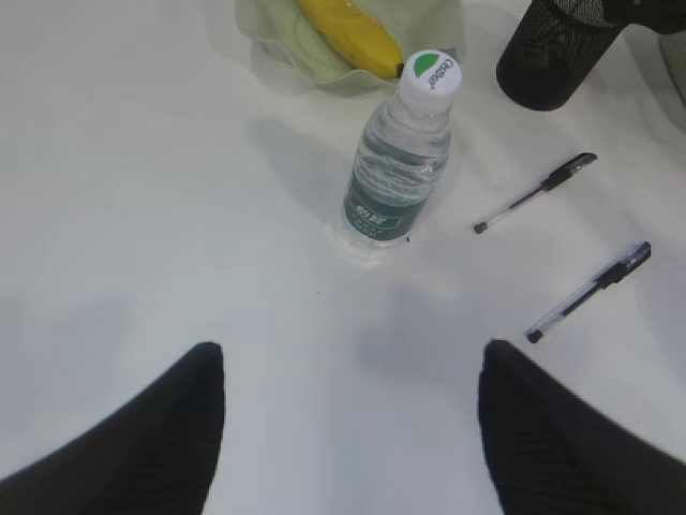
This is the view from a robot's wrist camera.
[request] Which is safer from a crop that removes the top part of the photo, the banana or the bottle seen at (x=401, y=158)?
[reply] the bottle
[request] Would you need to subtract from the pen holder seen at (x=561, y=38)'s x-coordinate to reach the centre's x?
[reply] yes
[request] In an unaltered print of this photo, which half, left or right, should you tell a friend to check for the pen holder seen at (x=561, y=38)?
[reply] right
